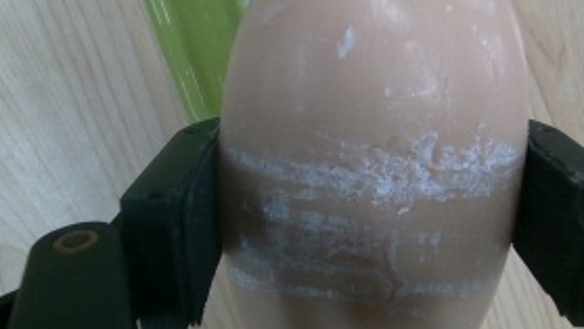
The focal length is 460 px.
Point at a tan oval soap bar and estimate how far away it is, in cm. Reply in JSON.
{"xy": [373, 135], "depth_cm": 6.1}
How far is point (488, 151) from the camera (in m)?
0.064
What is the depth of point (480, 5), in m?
0.064
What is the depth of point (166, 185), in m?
0.064
